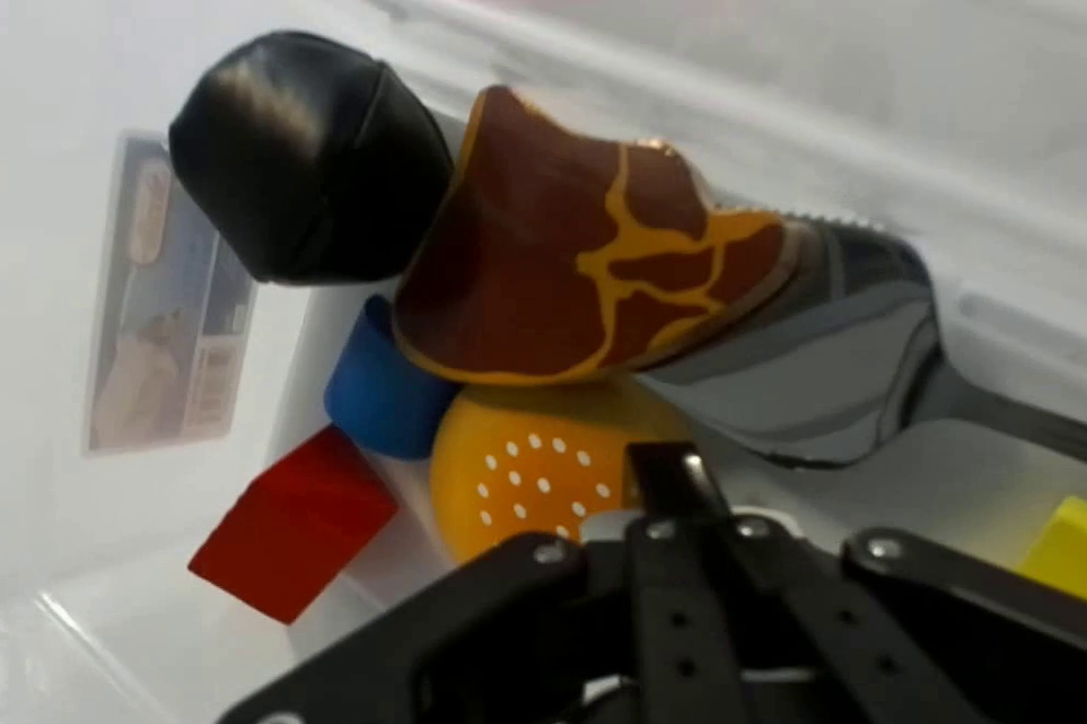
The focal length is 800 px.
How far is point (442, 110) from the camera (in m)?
0.203
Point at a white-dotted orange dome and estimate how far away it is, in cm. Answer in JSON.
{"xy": [528, 472], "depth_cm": 17.2}
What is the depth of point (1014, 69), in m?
0.141
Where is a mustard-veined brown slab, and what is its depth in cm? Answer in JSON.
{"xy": [538, 252], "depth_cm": 15.8}
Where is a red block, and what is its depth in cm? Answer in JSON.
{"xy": [295, 526], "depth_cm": 20.5}
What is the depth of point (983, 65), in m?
0.144
